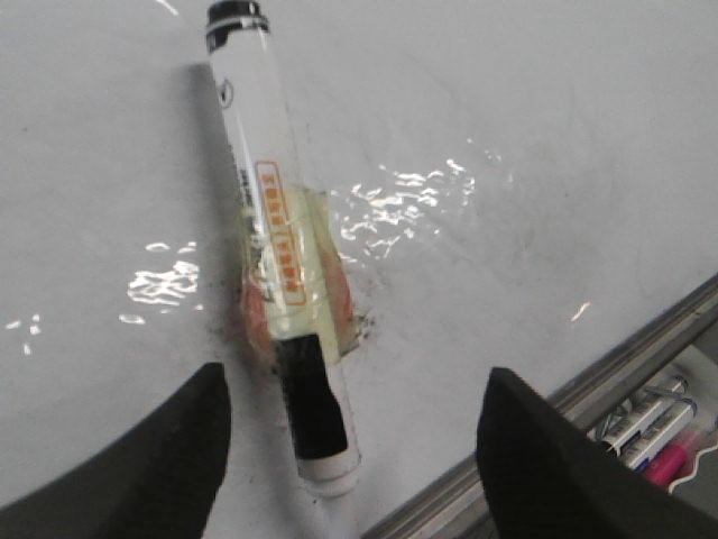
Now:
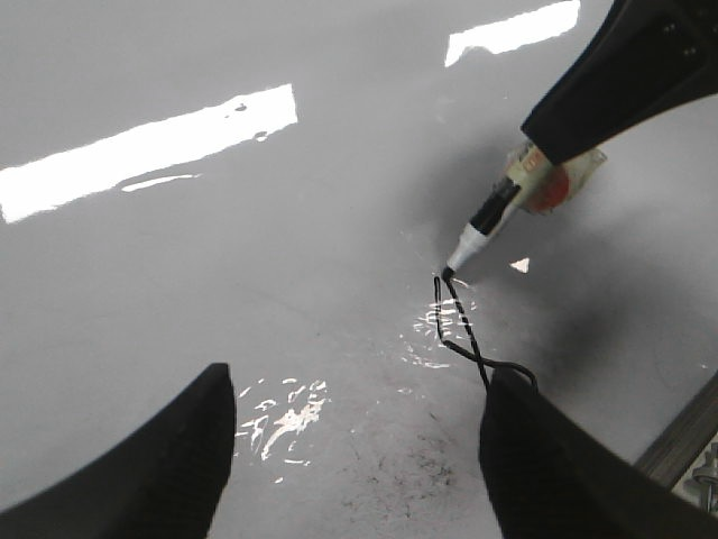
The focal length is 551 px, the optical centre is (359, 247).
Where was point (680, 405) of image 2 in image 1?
[647, 318]
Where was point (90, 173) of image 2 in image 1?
out of view
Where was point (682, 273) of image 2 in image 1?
[687, 173]
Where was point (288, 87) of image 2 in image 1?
out of view
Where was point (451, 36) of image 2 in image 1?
out of view
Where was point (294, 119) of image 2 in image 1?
out of view
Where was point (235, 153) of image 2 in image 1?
out of view
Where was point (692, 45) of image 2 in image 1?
moved
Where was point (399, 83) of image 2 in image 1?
out of view
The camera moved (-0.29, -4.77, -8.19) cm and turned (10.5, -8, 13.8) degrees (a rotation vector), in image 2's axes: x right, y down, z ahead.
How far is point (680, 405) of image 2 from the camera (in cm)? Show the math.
Same point in image 1: (647, 318)
Lens distortion: small
Without the rotation = (647, 318) rotated by (-10.5, 8, -13.8) degrees = (787, 344)
Parallax in x = 787 - 680 = 107 px
Pixels from centre = 787 - 359 = 428 px
Depth = (focal length * move right - pixels from centre * move ahead) / parallax = (551 * (-0.29) - 428 * (-8.19)) / 107 = (-159.79 - (-3505.32)) / 107 = 3345.53 / 107 = 31.3 cm
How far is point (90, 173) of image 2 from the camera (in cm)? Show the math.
Same point in image 1: out of view, so can't triangulate
Depth by eye ≈ 22.1 cm
